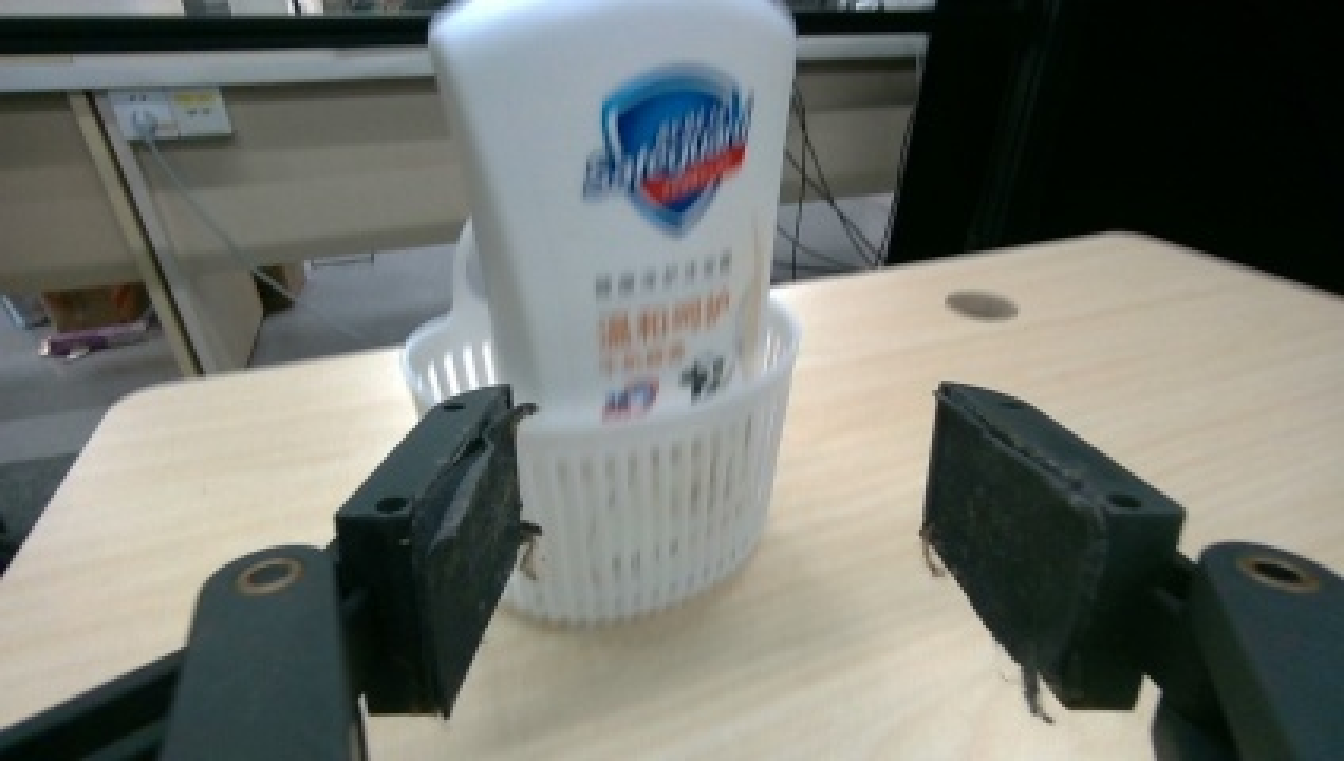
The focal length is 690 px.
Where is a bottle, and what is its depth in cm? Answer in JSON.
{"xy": [619, 96], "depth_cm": 15.7}
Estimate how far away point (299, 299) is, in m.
2.098
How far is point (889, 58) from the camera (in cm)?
172.1
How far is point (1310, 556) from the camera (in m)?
0.277
